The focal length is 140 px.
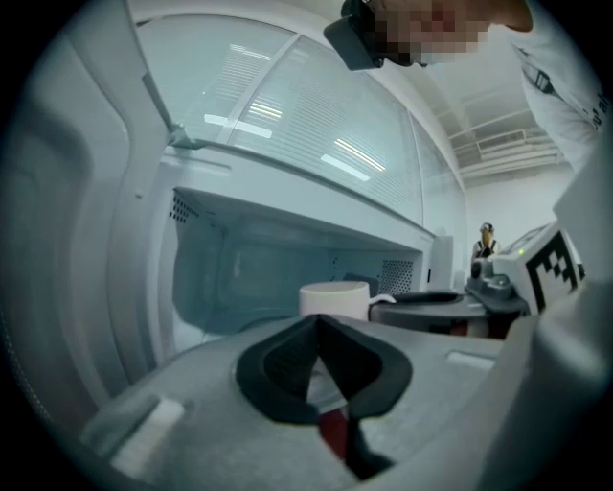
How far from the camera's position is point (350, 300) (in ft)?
0.460

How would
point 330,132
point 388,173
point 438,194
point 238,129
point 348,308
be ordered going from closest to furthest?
point 348,308 → point 238,129 → point 330,132 → point 388,173 → point 438,194

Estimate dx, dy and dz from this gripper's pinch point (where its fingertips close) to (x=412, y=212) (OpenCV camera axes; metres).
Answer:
(0.696, -0.274, 0.743)

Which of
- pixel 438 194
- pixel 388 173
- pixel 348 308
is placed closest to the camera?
pixel 348 308

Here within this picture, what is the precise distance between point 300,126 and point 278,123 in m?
0.096

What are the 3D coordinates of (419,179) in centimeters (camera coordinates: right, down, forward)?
(87.6, -51.8, 93.3)

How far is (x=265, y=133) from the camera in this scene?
445 millimetres

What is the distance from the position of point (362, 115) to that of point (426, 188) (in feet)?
2.668

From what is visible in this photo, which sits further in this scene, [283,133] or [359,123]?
[359,123]

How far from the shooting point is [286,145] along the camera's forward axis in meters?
0.482

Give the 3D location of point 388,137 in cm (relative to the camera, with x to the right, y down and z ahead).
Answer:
(54.4, -73.7, 78.5)

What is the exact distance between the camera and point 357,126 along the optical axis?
0.659 m

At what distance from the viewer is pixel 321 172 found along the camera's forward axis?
1.796 ft

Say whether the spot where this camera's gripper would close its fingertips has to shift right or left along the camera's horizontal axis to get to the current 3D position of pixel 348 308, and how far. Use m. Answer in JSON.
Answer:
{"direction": "right", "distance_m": 0.032}

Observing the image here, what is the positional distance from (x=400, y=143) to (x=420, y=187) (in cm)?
37.8

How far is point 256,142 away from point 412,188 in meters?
1.028

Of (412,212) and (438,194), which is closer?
(412,212)

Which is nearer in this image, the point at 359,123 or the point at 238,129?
the point at 238,129

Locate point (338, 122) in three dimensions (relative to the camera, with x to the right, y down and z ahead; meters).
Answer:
(0.150, -0.625, 0.600)

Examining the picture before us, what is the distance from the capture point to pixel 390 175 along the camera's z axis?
2.479ft

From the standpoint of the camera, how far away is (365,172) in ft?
2.165

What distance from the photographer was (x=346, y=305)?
14.0 centimetres

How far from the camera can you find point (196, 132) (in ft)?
1.096

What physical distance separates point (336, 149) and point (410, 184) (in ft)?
2.156

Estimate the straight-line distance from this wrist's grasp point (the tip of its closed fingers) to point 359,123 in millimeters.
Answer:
987

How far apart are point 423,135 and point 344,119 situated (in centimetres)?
134.1
